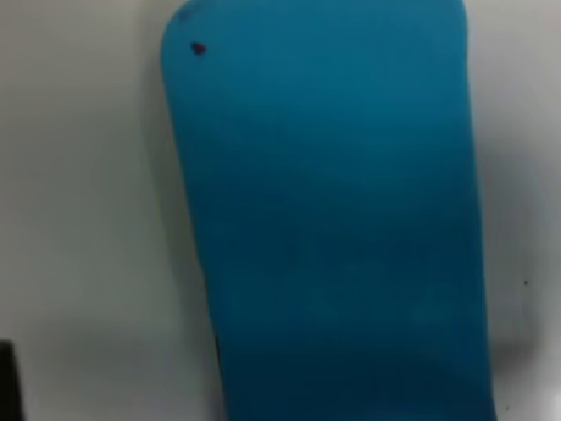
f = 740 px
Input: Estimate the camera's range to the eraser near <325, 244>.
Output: 0.137 m
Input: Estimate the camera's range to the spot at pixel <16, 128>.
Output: 0.152 m
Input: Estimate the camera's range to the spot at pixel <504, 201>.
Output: 0.147 m
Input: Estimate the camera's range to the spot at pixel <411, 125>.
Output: 0.133 m
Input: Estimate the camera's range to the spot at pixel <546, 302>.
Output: 0.150 m
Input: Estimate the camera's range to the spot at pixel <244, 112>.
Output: 0.134 m
